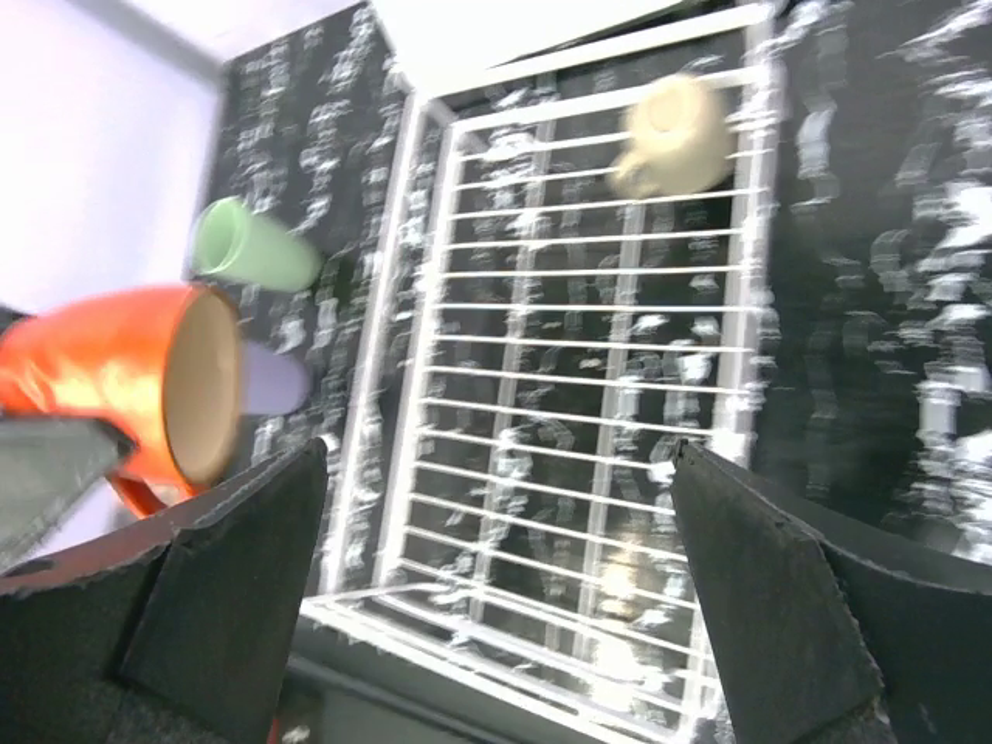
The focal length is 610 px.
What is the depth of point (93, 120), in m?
0.741
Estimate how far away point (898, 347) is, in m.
0.369
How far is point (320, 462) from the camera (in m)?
0.148
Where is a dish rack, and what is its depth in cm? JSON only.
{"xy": [524, 577], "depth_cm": 47.2}
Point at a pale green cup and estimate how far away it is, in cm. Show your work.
Location: (242, 247)
Opposite edges: (250, 282), (265, 215)
Span in the image = sqrt((265 - 250)**2 + (282 - 215)**2) = 69 px
Actual span ~ 6.8 cm
Distance from the camera = focal length * actual span / span in the image = 610 * 6.8 / 69 = 60.1 cm
